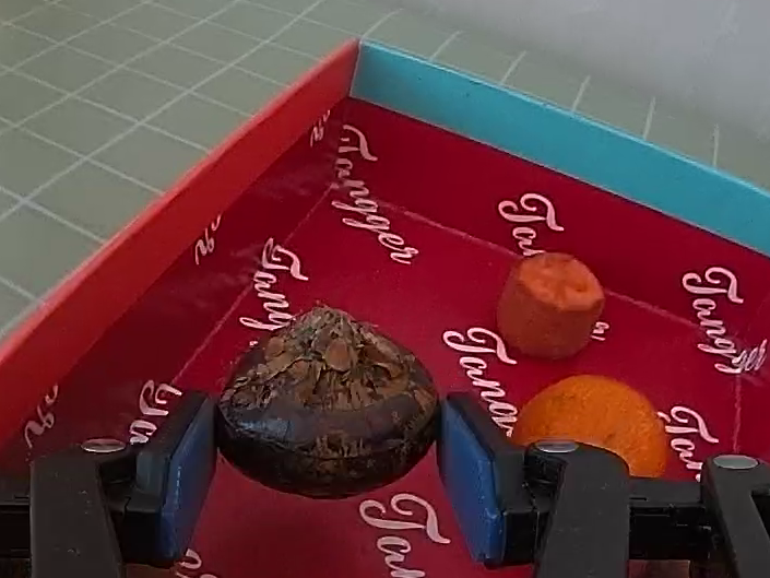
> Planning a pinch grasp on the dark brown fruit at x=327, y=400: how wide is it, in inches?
1.3in
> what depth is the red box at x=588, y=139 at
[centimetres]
24.2cm
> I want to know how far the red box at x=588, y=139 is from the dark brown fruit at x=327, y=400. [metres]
0.150m
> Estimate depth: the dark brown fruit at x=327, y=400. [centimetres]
12.6cm
